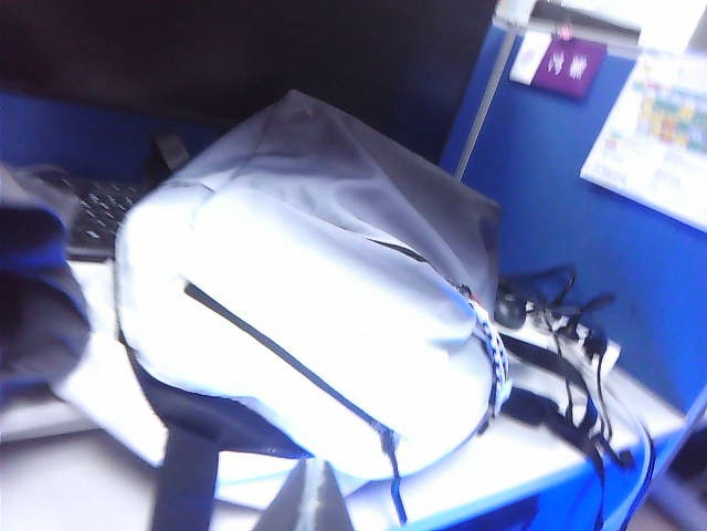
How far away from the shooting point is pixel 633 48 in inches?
30.81

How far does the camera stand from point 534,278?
0.915m

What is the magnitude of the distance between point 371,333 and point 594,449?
33.1cm

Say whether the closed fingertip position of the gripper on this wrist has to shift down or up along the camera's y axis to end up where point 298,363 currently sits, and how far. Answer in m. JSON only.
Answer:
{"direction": "down", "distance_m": 0.032}

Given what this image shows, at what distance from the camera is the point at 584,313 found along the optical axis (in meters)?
0.819

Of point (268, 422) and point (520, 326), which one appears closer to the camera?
point (268, 422)

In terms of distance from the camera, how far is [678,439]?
70.6 cm

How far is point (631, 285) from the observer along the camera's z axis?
78.5cm

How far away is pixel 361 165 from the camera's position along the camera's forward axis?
53.1 centimetres

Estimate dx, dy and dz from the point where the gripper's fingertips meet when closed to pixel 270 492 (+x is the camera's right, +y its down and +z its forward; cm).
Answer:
(-5.6, 12.0, 25.8)

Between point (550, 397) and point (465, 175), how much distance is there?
1.893 ft

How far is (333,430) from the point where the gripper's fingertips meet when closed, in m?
0.270

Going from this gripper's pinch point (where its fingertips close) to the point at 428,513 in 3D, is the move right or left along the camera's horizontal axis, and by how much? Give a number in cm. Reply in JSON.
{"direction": "right", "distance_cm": 6.4}

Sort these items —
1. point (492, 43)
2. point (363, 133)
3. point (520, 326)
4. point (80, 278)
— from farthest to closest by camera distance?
point (492, 43), point (520, 326), point (363, 133), point (80, 278)

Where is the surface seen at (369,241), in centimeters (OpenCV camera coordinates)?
(0.6, -2.4, 48.1)

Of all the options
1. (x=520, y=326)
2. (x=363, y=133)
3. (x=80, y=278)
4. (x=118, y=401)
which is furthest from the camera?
(x=520, y=326)

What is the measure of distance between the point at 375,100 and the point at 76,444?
53.4 centimetres

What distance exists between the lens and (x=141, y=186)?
2.030 ft

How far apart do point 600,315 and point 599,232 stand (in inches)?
5.34

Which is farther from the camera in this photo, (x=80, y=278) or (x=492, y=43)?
(x=492, y=43)

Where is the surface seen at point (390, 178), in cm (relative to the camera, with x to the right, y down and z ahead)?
(3.0, -9.5, 53.8)

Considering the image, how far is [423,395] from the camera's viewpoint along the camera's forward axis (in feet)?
1.347

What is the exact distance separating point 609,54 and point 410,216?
0.539 m

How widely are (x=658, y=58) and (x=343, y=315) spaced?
0.666 metres

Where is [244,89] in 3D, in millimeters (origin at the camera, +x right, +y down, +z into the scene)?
(-142, -213, 605)

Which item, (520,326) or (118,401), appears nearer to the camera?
(118,401)

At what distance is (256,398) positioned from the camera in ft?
1.123
